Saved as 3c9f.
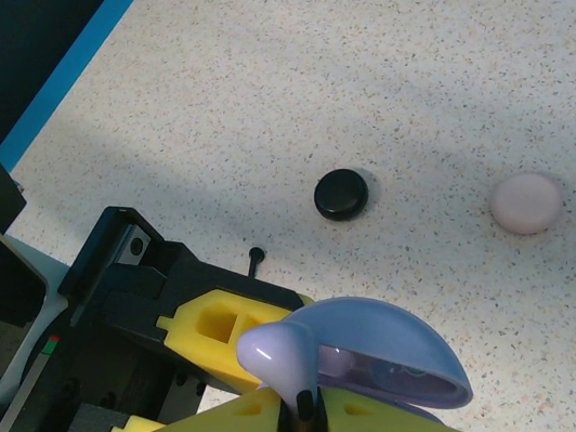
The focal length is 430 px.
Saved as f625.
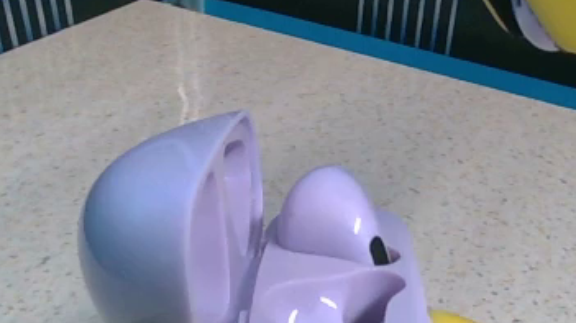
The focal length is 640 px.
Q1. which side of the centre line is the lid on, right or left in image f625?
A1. left

